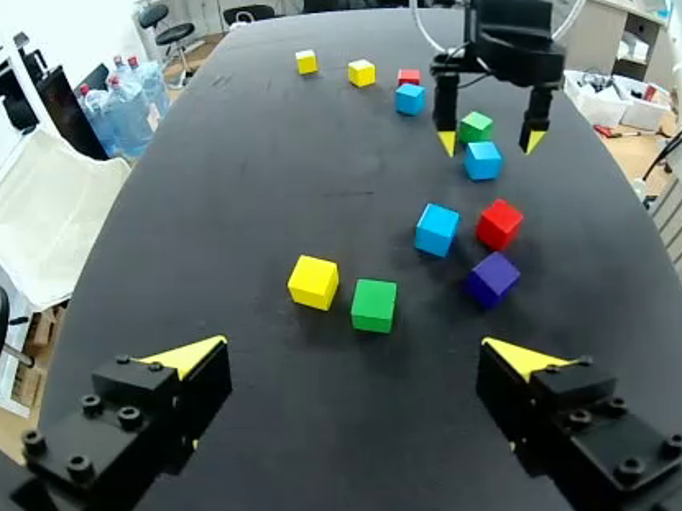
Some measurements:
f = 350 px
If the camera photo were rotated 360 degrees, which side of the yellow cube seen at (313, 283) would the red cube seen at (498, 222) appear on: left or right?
Right.
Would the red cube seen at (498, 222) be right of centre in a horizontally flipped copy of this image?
No.
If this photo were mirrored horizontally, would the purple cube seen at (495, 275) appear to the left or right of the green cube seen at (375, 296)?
Left.
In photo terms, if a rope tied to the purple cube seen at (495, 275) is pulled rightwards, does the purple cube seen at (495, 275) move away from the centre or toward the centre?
Away from the centre.
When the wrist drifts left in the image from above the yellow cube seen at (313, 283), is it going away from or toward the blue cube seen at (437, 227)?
Away from.
